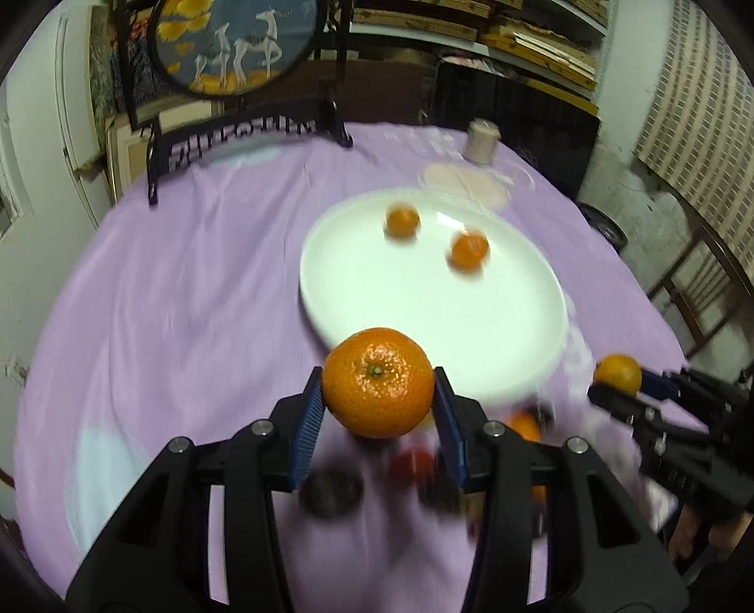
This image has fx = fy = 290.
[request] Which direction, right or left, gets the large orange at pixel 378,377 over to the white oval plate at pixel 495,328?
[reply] right
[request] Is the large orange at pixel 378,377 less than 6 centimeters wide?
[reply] Yep
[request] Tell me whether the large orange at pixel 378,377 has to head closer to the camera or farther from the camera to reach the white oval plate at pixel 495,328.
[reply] farther
